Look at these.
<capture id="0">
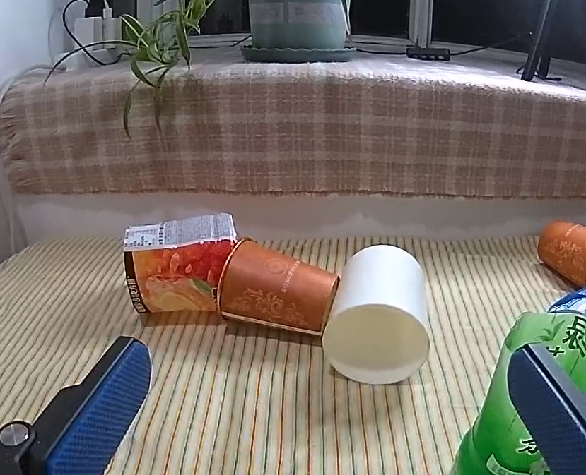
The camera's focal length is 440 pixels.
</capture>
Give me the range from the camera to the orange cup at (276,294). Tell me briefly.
12.9 inches.
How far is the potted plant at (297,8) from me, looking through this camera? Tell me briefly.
The potted plant at (297,8) sits about 18.5 inches away.
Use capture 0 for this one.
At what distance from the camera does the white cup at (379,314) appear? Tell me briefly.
Its depth is about 10.9 inches.
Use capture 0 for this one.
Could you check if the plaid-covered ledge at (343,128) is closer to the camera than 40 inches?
Yes.
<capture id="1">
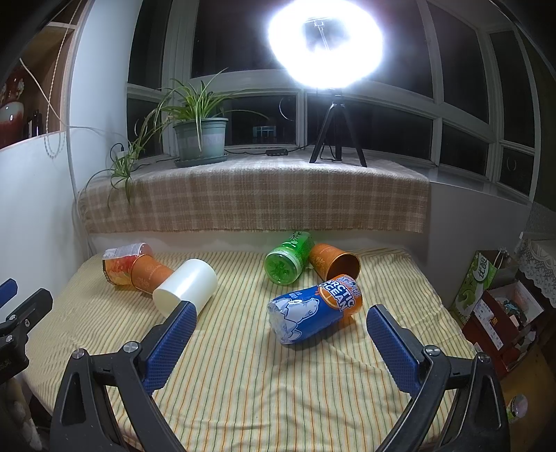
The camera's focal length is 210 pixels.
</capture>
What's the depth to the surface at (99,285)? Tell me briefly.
Around 13.7 inches.
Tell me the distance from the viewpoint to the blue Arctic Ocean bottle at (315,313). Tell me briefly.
Looks like 10.0 inches.
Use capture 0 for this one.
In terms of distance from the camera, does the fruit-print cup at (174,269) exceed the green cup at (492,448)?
Yes.
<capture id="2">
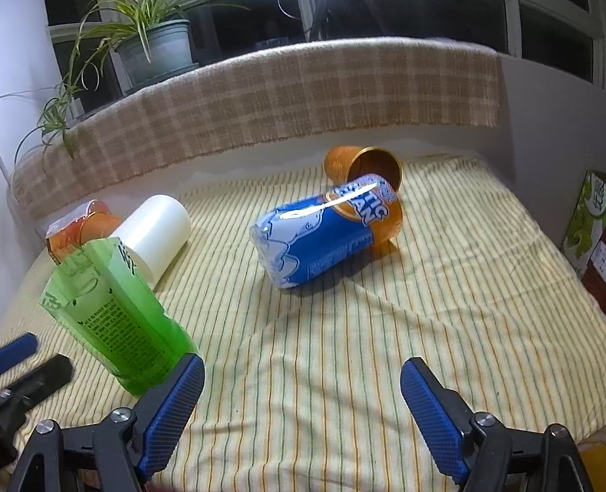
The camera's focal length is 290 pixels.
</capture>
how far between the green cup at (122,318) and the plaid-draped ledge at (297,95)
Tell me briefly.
13.4 inches or so.
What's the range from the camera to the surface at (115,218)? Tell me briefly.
About 13.0 inches from the camera.
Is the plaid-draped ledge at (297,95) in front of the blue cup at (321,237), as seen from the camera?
No.
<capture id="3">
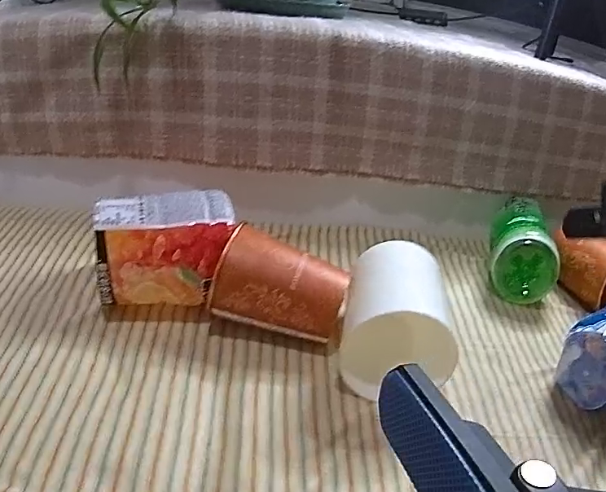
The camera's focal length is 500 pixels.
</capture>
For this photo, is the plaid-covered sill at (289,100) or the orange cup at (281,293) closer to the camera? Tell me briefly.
The orange cup sits closer.
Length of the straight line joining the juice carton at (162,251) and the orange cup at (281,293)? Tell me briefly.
Roughly 3.2 inches in a straight line.
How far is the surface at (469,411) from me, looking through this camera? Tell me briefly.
12.3 inches or so.
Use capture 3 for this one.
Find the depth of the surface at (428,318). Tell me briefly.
The surface at (428,318) sits about 11.0 inches away.
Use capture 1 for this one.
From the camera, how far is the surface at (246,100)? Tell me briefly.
39.5 inches or so.
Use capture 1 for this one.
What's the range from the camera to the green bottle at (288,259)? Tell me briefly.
Looks like 14.0 inches.
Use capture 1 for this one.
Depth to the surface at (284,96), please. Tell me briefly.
About 38.9 inches.
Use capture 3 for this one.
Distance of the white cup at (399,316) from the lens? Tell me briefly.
It's 11.1 inches away.
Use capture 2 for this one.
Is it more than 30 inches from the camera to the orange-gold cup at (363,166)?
No.
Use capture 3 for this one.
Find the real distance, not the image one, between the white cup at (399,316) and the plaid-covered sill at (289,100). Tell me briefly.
About 9.1 inches.
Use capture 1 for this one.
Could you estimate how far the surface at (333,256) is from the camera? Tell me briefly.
14.0 inches, roughly.
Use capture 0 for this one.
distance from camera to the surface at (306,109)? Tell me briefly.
About 16.9 inches from the camera.
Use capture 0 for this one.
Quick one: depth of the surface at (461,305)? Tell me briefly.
That's 15.2 inches.
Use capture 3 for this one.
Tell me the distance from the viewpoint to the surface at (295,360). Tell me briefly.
Estimated at 13.0 inches.
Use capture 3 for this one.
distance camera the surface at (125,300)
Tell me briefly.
That's 12.8 inches.
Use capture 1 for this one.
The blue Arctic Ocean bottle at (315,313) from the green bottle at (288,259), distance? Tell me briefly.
About 4.8 inches, straight-line.
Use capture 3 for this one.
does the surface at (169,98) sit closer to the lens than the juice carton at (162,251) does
No.
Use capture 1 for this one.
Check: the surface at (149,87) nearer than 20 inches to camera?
No.
